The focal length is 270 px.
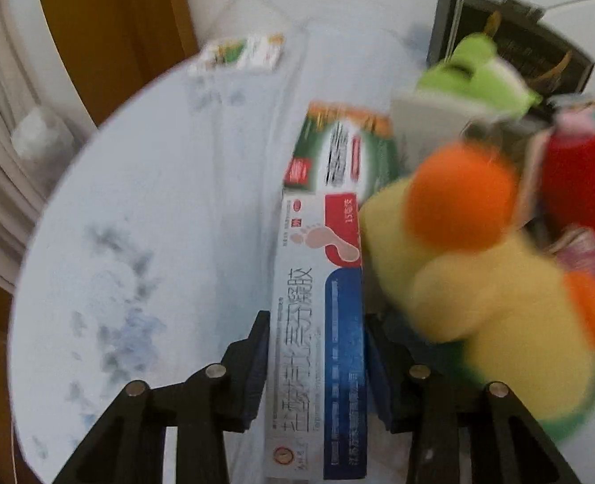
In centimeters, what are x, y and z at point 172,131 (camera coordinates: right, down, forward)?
(-15.1, -13.1, 28.3)

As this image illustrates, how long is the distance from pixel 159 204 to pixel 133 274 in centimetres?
6.9

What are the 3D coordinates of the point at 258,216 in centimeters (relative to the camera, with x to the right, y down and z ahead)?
(-3.0, -1.9, 20.7)

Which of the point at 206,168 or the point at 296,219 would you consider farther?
the point at 206,168

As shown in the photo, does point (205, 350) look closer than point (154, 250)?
Yes

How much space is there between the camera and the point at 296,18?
0.469 m

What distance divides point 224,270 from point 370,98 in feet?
0.818

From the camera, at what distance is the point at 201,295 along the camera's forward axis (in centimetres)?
17.9

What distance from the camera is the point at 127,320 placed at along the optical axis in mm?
173

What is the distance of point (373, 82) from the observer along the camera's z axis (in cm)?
30.3

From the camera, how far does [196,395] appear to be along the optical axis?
0.209 ft

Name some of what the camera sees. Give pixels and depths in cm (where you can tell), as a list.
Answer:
- pale round table (160, 226): 21.3 cm
- green medicine box (342, 155)
- yellow plush duck (484, 301)

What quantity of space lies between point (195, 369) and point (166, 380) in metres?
0.025

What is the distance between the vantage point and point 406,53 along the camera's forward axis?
1.205ft

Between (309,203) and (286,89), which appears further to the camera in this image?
(286,89)

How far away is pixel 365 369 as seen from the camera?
3.47 inches

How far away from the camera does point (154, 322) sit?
171 mm

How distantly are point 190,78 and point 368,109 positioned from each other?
0.289 meters
